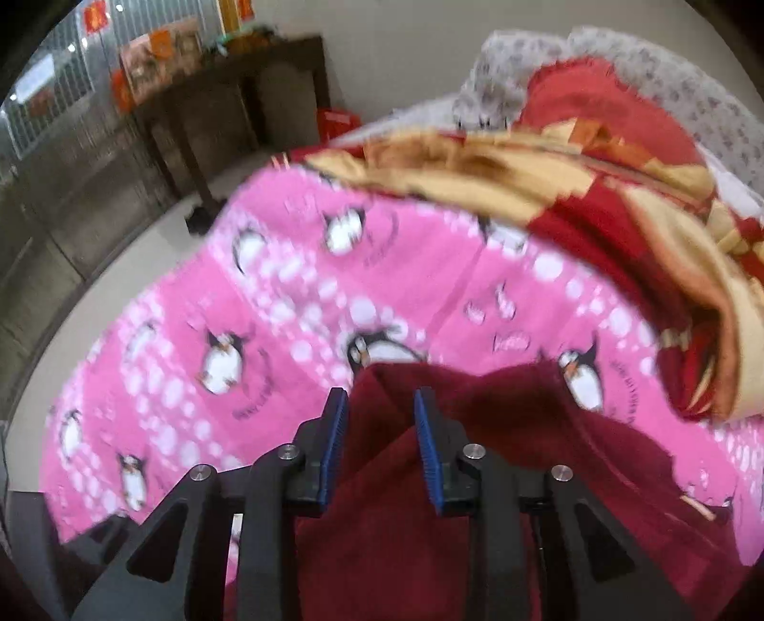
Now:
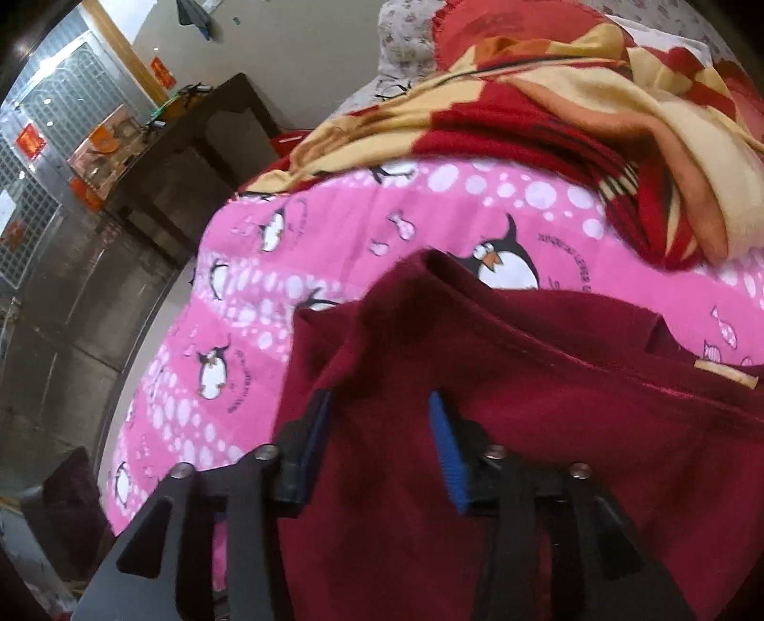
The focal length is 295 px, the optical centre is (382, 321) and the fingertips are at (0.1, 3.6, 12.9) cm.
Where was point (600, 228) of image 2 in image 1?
[651, 367]
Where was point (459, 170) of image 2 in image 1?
[563, 265]
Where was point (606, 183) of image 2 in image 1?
[669, 332]
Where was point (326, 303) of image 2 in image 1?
[402, 349]
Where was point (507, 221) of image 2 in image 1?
[592, 338]
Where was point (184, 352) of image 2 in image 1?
[187, 320]
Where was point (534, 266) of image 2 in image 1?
[602, 387]
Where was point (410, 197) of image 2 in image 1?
[516, 272]
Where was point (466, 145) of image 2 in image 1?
[576, 244]
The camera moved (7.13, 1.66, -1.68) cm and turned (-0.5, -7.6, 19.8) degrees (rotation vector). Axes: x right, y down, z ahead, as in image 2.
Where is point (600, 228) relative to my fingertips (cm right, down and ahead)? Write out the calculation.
Same point in image 1: (651, 367)
Lens distortion: too large to triangulate
Depth by eye ≈ 12.2 cm
Right of the camera ≈ 11.9 cm
Down from the camera ≈ -5.1 cm
Offset = (right, down, depth) - fingertips = (11.9, -5.1, 12.2) - (0.1, 3.6, 12.9) = (11.8, -8.7, -0.7) cm
Between the fingers? no
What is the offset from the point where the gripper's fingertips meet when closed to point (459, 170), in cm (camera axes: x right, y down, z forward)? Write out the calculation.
Same point in image 1: (563, 265)
Lens distortion: too large to triangulate
Depth by eye ≈ 16.5 cm
Right of the camera ≈ 4.8 cm
Down from the camera ≈ -9.6 cm
Offset = (right, down, depth) - fingertips = (4.8, -9.6, 16.5) - (0.1, 3.6, 12.9) = (4.7, -13.2, 3.6) cm
Between the fingers? no
